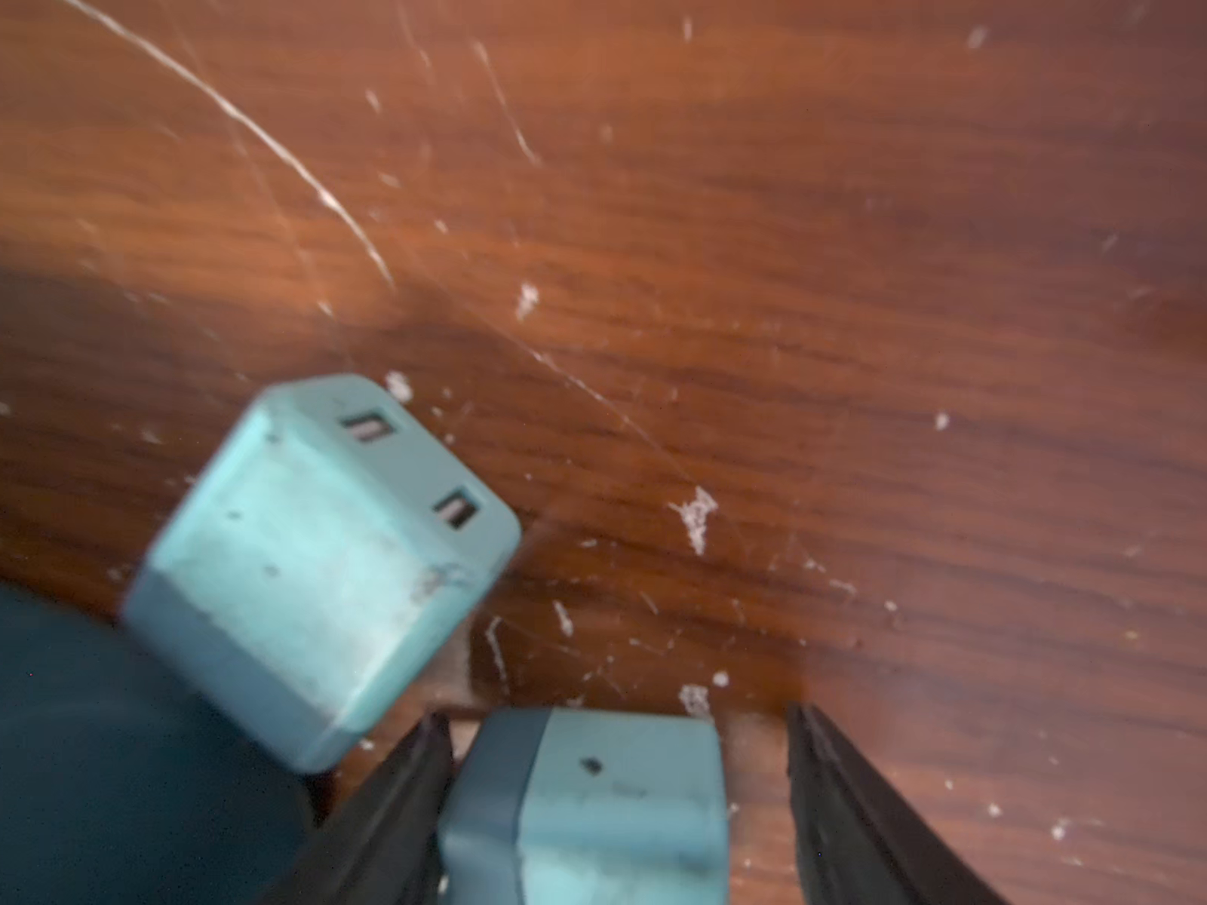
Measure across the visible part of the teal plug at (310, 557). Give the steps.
Actual size ≈ 3.8 cm
Edge pixels: (206, 469), (429, 658)
Size in the image = sqrt((429 - 206)^2 + (658 - 469)^2) = 292 px
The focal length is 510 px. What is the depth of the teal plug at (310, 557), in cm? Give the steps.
Depth = focal length * actual size / size in the image = 510 * 3.8 / 292 = 6.6 cm
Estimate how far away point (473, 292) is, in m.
0.09
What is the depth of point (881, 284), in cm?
7.9
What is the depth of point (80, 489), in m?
0.11
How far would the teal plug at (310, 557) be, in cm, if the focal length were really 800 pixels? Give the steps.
Depth = focal length * actual size / size in the image = 800 * 3.8 / 292 = 10.4 cm
